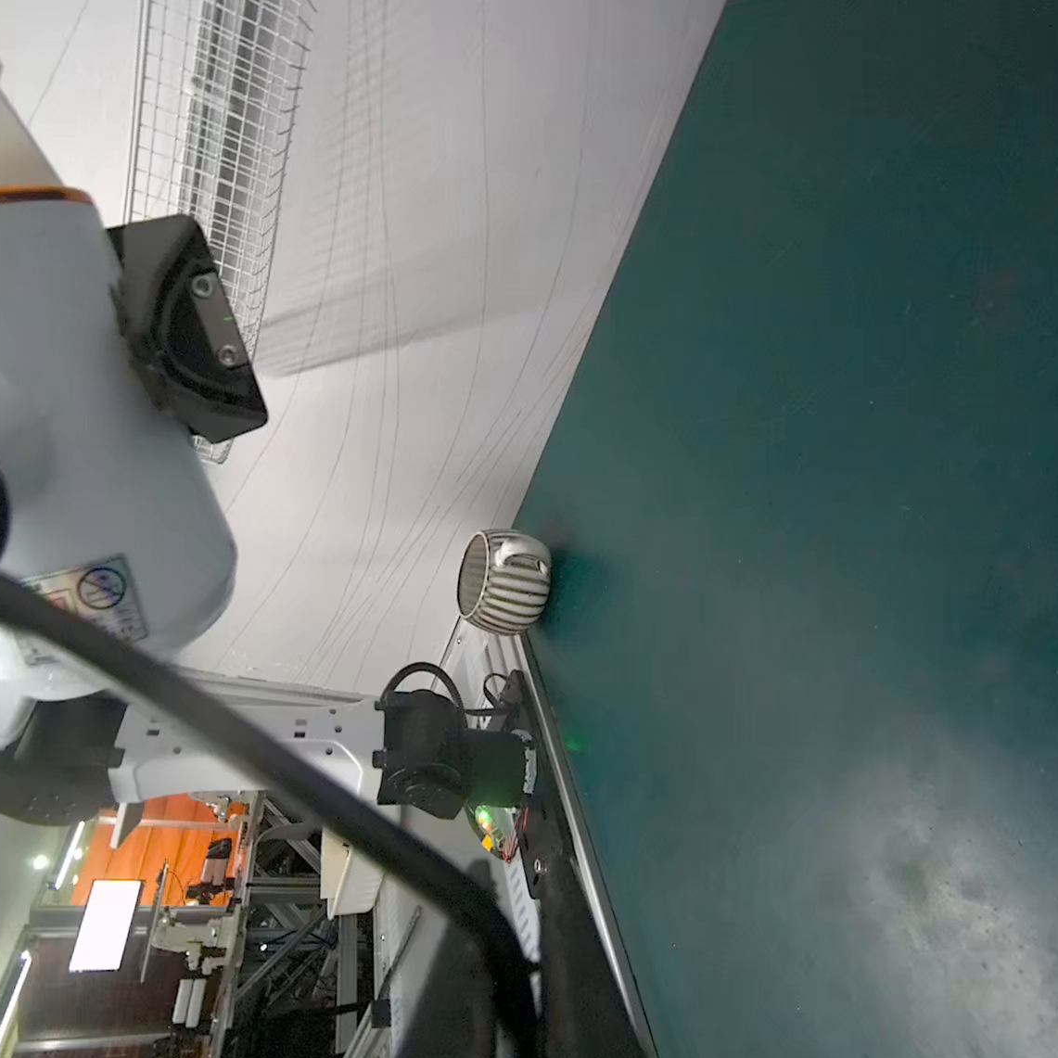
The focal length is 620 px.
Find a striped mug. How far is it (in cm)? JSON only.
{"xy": [505, 566], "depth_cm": 61.2}
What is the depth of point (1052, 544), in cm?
24.1
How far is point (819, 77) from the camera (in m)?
0.425
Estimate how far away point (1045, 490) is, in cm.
24.7
